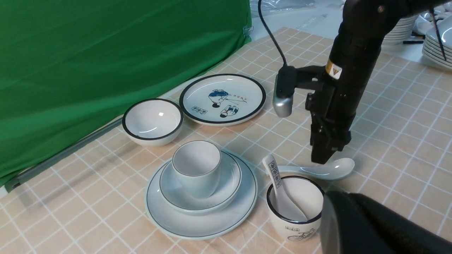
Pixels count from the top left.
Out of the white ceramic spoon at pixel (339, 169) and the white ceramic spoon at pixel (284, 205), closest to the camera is the white ceramic spoon at pixel (284, 205).
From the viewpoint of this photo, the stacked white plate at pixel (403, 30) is 0.804 meters away.
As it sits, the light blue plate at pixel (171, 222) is 0.018 meters tall.
